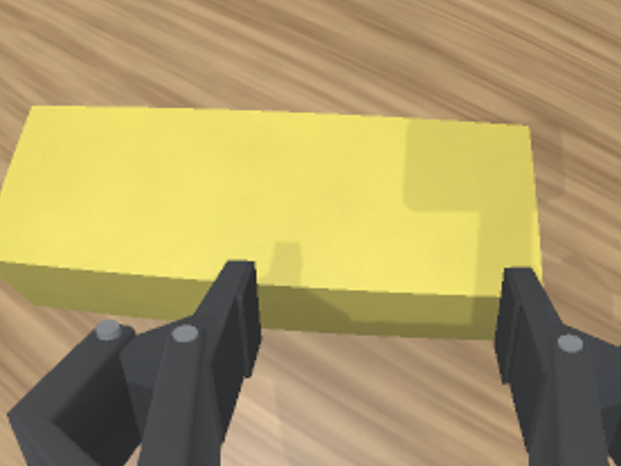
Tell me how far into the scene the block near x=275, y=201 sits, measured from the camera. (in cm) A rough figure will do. 18 cm.
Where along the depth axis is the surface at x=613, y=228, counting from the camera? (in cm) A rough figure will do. 22 cm.
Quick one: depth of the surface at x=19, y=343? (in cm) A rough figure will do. 21 cm.
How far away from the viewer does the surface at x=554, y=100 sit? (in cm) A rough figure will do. 24 cm.
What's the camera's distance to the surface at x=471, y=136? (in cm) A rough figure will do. 19 cm.
